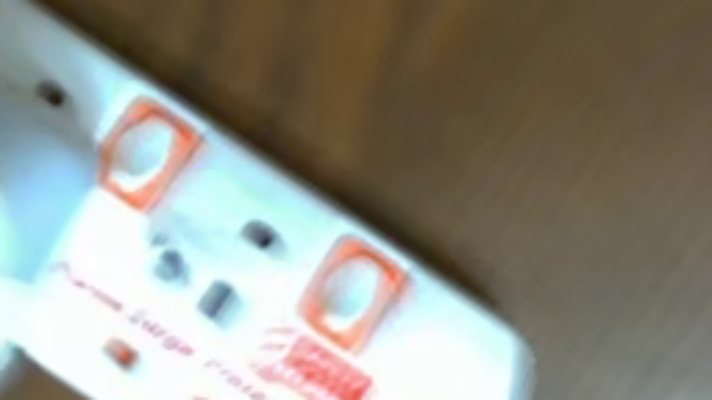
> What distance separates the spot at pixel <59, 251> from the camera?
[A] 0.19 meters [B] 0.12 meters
A
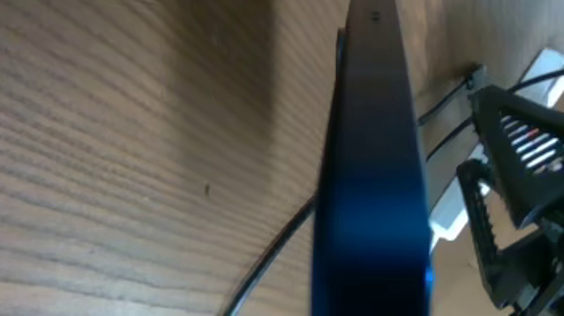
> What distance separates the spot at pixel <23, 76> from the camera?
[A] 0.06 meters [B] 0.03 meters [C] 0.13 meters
C
